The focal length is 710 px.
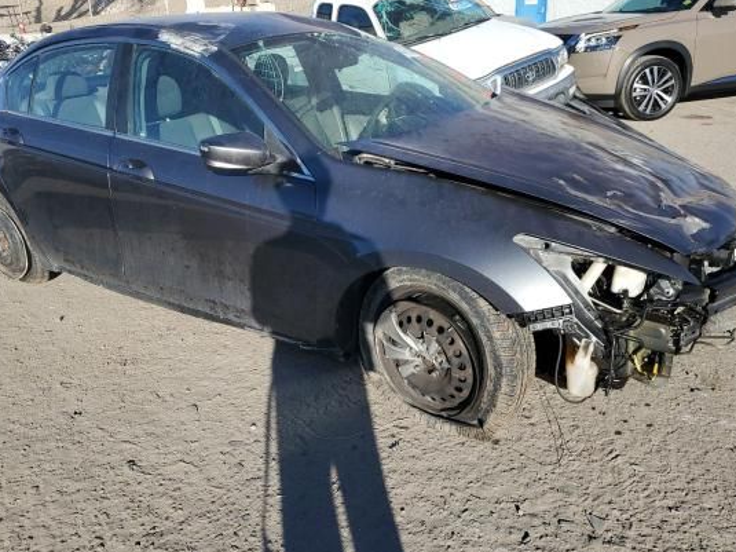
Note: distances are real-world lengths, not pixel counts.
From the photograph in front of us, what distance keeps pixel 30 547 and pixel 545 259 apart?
2.14m

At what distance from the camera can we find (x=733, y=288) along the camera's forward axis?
2729 millimetres

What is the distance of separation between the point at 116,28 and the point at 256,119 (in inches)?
49.1

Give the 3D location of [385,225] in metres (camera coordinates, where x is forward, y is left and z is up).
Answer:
(2.82, -0.07, 0.20)

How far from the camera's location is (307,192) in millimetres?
2994

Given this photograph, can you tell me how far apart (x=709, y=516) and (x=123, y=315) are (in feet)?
10.7

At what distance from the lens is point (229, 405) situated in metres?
3.32

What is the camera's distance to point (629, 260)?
2.56 meters

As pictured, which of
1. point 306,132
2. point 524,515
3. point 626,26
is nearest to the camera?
point 524,515

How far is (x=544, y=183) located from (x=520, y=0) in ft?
69.2

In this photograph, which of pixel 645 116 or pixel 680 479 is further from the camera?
pixel 645 116

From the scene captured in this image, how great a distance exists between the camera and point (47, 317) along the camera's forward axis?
431 centimetres

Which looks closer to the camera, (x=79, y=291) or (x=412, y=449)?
(x=412, y=449)

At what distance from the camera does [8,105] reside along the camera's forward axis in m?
4.26

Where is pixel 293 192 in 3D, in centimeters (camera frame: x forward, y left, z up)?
(302, 32, 36)

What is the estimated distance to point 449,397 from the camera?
3.01 m

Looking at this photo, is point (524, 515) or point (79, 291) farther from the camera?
point (79, 291)

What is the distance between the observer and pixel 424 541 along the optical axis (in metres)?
2.48

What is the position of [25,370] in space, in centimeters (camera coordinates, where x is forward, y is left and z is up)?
(372, 181, -50)

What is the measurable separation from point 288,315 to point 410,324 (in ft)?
2.00

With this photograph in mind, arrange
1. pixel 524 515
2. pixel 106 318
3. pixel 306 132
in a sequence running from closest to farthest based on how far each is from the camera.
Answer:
pixel 524 515
pixel 306 132
pixel 106 318

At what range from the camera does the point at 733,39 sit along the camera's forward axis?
337 inches

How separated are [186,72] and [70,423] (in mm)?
1741
